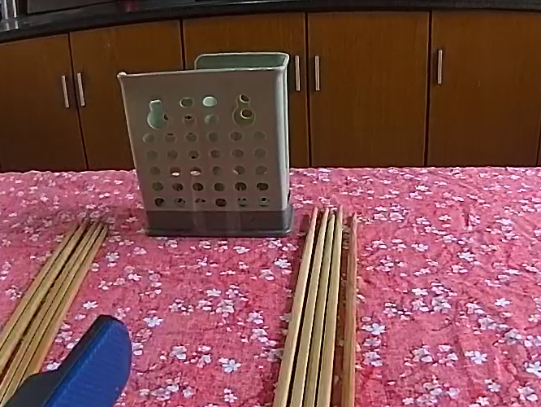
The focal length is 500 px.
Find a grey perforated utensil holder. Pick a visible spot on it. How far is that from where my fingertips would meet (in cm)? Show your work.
Where the fingertips would meet: pixel (344, 311), depth ≈ 12.9 cm
Grey perforated utensil holder: pixel (208, 130), depth ≈ 37.7 cm
Forward = object depth − fingertip depth = 37.7 − 12.9 = 24.8 cm
Right of the fingertips ≈ -10.3 cm
Down from the fingertips ≈ -6.9 cm
Total distance = √(forward² + right² + down²) = √(24.8² + (-10.3)² + (-6.9)²) = 27.7 cm
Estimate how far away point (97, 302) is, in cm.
32.3
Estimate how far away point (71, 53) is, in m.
1.392
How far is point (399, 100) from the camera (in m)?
1.558
